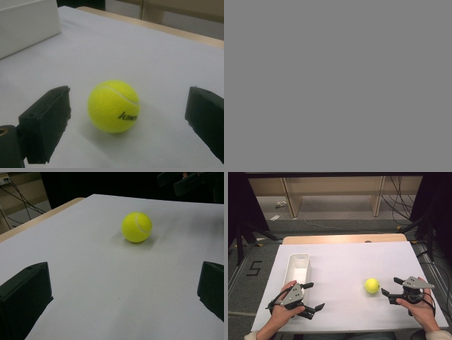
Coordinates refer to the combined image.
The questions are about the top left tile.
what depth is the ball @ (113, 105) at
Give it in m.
0.169 metres
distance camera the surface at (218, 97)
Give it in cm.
7.9 centimetres
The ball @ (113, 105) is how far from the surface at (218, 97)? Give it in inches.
4.2 inches
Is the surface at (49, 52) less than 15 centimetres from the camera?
no
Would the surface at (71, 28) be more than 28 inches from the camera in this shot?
no
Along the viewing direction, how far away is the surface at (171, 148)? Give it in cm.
19.3 centimetres
